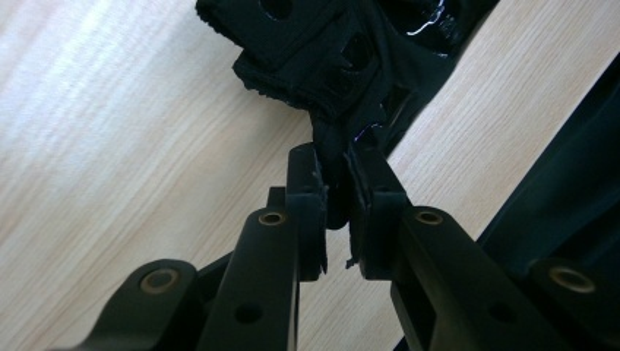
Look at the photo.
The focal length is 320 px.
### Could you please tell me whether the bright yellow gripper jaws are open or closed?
The gripper jaws are actually black, not bright yellow.

### Which one's nearer, point (492, 85) or point (315, 65)?
Point (315, 65) is nearer the lens.

### For this image, determine the depth of point (81, 221). Answer in mm.
Maybe 129mm.

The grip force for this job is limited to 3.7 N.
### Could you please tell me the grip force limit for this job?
The grip force limit is 3.7 N.

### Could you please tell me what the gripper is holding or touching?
A black fabric item with shiny patches

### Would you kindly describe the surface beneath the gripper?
It is a light-coloured surface with a wood-grain pattern.

### From the camera's point of view, how much farther is point (414, 144) than point (247, 28)? Answer in mm.
Roughly 59mm farther from the camera.

